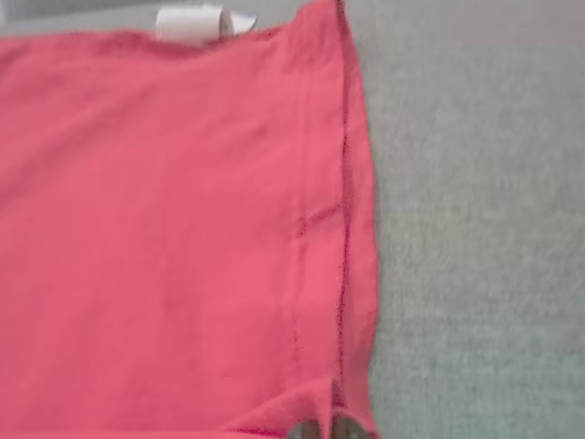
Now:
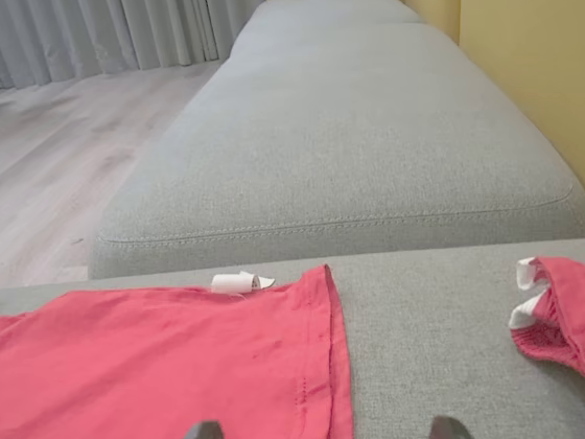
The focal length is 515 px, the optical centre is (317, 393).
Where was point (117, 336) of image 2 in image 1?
[17, 116]
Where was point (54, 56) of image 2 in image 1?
out of view
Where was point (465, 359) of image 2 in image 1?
[552, 165]
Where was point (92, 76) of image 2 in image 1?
out of view
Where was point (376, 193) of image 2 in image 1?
out of view
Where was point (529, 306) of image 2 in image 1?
out of view
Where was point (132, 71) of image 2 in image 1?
out of view
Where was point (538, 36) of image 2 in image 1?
out of view
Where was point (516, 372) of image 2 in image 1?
out of view
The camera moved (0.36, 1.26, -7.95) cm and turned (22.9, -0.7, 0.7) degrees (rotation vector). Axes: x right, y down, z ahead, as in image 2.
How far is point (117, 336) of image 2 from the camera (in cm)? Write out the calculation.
Match in image 1: (17, 116)
Lens distortion: too large to triangulate
Depth: about 30.1 cm
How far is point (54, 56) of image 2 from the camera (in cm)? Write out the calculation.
Match in image 1: out of view, so can't triangulate
Depth: about 318.4 cm
